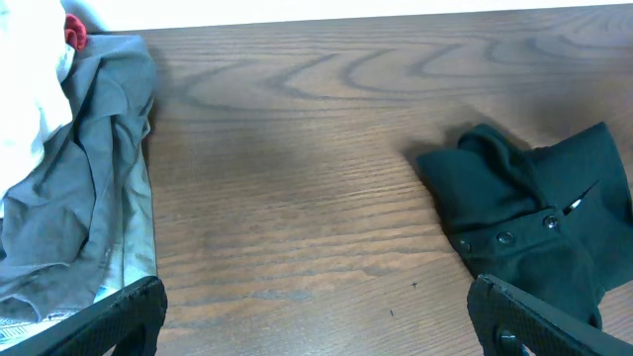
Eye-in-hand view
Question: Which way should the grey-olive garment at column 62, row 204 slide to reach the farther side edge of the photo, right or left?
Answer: right

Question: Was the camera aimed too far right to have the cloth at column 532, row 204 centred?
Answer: no

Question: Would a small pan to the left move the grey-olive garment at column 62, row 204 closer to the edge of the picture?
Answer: no

